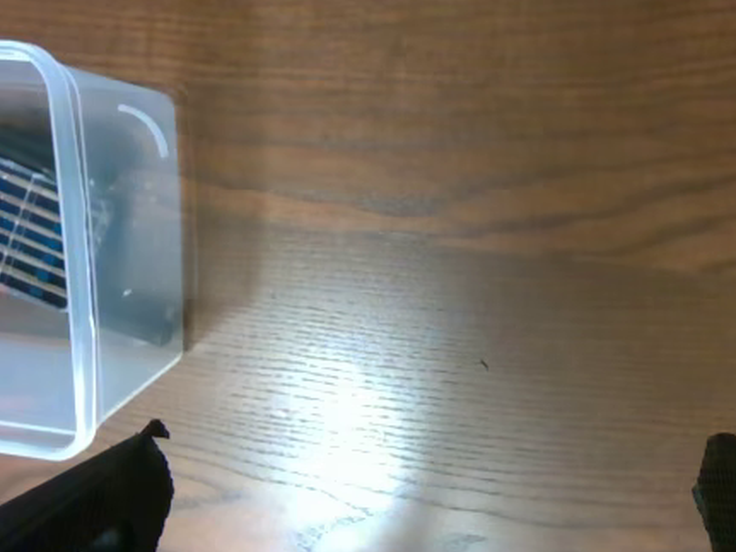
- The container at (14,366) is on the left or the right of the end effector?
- Left
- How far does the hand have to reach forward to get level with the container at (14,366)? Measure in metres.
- About 0.236 m
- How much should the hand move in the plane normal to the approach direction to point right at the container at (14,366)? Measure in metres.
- Left 0.280 m; down 0.137 m
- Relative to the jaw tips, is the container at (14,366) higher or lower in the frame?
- Higher
